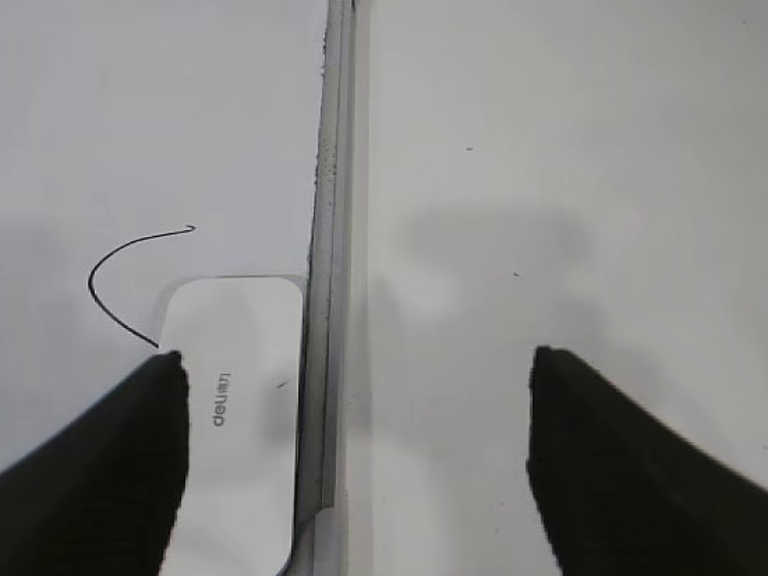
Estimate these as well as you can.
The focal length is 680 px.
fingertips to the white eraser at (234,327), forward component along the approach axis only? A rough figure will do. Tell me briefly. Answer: Approx. 16 cm.
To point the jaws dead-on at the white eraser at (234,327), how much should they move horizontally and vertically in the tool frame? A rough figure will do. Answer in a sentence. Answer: Go 5 cm left and 8 cm down.
